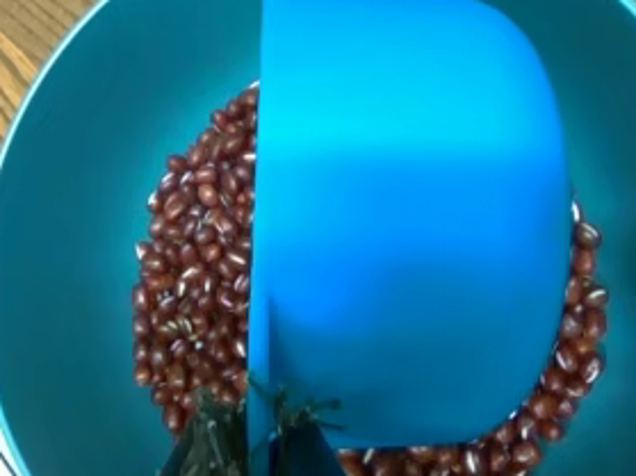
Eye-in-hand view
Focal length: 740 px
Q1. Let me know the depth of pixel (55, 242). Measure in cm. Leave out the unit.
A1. 19.8

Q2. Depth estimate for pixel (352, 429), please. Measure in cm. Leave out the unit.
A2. 11.0

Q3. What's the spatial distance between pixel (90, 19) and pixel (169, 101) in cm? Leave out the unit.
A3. 4.4

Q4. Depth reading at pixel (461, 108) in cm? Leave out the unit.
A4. 10.6

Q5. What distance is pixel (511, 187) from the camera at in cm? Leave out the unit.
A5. 10.6

